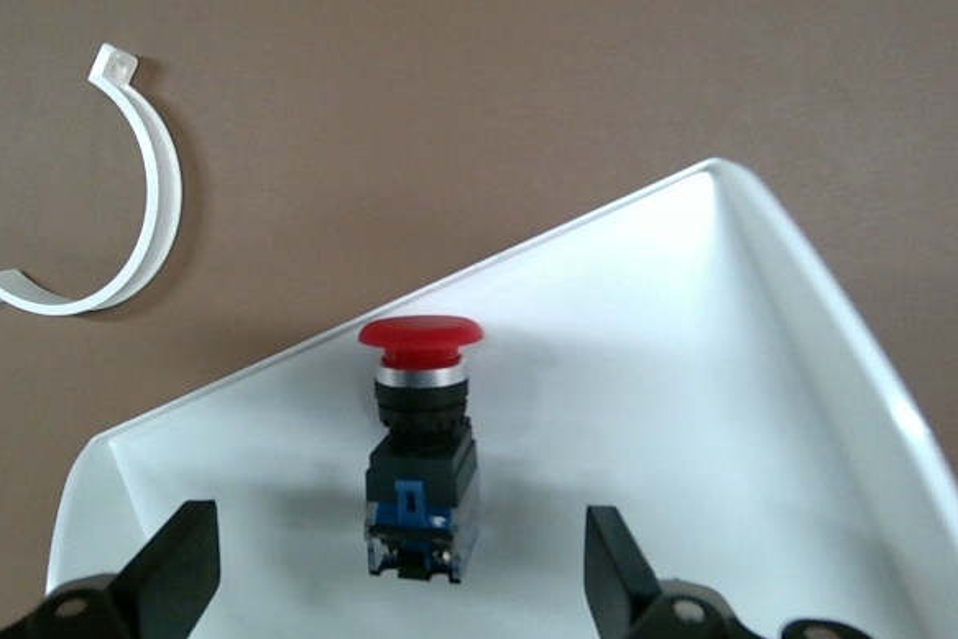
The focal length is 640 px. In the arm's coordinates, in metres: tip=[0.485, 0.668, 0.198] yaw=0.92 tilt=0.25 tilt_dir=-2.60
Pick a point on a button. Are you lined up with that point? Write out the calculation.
Button: at (418, 437)
Spot straight below the gripper: (438, 483)
Error right in the picture ~ -0.008 m
Error up in the picture ~ 0.011 m
Picture right, in the arm's axes = (cos(yaw), sin(yaw)) = (cos(0.92), sin(0.92)) = (0.606, 0.796)
Picture up, in the arm's axes = (-sin(yaw), cos(yaw)) = (-0.796, 0.606)
Move = error right * picture right + error up * picture up = -0.008 * (0.606, 0.796) + 0.011 * (-0.796, 0.606) = (-0.014, 0.000) m
Target = tip + move = (0.485, 0.668) + (-0.014, 0.000) = (0.471, 0.668) m
Distance to move = sqrt((-0.014)**2 + 0.000**2) = 0.014 m
Lined up (within 0.02 m)? 0.014 < 0.02, so yes
